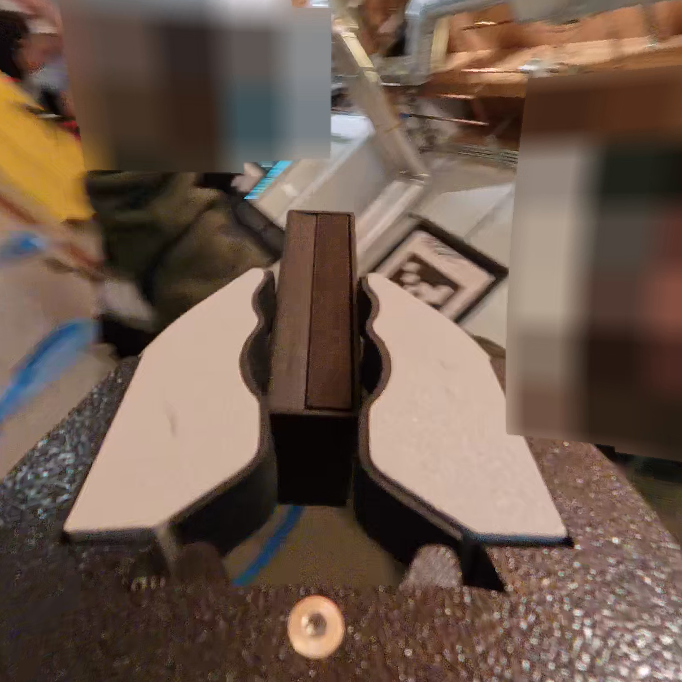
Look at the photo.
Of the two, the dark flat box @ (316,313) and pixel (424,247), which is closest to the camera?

The dark flat box @ (316,313).

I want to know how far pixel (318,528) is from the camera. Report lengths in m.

0.37 meters.

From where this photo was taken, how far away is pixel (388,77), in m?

3.63 meters.

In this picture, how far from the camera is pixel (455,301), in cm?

83 centimeters.

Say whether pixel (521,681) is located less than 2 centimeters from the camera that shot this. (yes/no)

No.

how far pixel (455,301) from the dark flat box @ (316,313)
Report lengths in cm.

73 centimeters.

